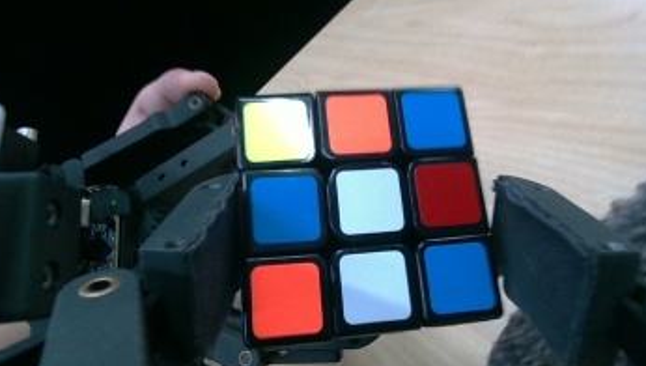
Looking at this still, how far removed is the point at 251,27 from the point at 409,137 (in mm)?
1035

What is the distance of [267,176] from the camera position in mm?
90

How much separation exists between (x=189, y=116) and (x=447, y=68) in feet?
0.822

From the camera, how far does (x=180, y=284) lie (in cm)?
6.6

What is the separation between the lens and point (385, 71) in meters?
0.390

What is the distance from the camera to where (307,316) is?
83 mm

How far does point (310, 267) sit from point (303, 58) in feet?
1.564

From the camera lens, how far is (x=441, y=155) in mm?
94

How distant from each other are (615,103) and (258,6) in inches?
38.04

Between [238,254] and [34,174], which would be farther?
[34,174]

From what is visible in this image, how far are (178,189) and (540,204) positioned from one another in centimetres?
12.1

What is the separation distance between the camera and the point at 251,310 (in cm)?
8.4

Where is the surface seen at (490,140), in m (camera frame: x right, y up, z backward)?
(0.108, 0.027, -0.259)

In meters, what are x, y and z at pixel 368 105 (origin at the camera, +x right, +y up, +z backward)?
(0.011, 0.018, -0.096)

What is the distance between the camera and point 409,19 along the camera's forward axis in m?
0.434

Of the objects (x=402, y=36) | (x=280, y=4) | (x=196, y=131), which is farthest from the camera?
(x=280, y=4)

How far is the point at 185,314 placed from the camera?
0.223 feet

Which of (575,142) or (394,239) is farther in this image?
(575,142)

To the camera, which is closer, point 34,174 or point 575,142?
point 34,174

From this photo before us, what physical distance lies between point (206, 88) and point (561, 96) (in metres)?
0.217

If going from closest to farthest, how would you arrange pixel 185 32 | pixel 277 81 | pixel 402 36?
pixel 402 36, pixel 277 81, pixel 185 32

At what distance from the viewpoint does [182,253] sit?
2.54 inches

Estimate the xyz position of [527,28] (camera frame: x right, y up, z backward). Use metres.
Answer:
(0.161, 0.121, -0.311)
